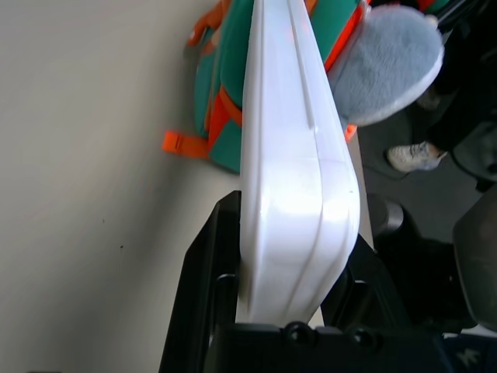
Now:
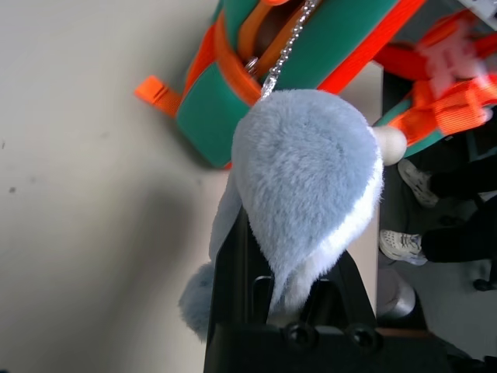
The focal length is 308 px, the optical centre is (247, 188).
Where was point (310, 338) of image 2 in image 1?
on the gripper
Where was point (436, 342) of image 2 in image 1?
on the gripper
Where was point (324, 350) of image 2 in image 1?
on the gripper
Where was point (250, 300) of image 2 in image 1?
on the gripper
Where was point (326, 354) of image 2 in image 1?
on the gripper
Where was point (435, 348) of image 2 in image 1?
on the gripper
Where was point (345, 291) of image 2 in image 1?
on the gripper
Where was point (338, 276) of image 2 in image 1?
on the gripper
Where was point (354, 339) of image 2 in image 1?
on the gripper
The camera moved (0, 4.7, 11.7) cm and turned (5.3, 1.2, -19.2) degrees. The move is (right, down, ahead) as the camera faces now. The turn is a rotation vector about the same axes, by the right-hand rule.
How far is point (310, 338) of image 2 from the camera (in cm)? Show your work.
In image 1: it moves with the camera, so can't triangulate
Depth by eye ≈ 6.0 cm
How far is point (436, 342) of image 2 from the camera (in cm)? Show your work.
In image 1: it moves with the camera, so can't triangulate
Depth by eye ≈ 6.3 cm
